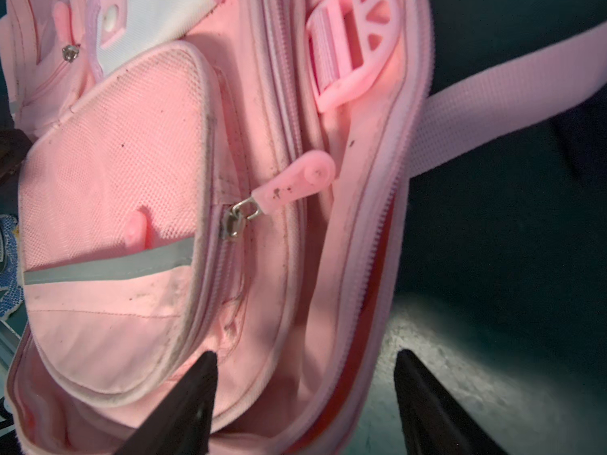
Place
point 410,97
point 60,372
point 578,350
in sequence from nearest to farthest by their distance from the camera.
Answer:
point 410,97 < point 578,350 < point 60,372

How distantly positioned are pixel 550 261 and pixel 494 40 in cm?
8.6

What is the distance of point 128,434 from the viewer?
5.71 inches

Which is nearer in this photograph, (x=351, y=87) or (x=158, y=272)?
(x=351, y=87)

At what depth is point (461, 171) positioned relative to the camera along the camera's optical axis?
0.121 meters

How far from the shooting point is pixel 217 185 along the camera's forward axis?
0.350 feet

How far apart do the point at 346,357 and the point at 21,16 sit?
1.116 ft

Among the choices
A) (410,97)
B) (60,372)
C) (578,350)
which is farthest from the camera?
(60,372)

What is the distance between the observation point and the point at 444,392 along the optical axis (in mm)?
78

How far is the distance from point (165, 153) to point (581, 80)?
16.5 cm

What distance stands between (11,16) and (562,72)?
1.239 feet

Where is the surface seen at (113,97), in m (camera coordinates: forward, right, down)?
(0.139, -0.100, -0.064)

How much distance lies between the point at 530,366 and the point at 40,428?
0.852ft

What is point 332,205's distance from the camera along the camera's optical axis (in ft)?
0.343

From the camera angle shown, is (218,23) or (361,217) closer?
(361,217)

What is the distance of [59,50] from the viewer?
0.191 m

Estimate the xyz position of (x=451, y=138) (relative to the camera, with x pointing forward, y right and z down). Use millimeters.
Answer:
(113, 61, -35)

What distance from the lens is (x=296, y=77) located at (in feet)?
0.338

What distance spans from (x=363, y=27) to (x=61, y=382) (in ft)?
0.737

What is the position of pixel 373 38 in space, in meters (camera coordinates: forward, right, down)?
(0.091, 0.023, -0.060)

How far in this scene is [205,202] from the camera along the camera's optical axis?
10.6cm

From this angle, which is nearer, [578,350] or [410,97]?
[410,97]

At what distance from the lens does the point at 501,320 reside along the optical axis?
0.385 ft
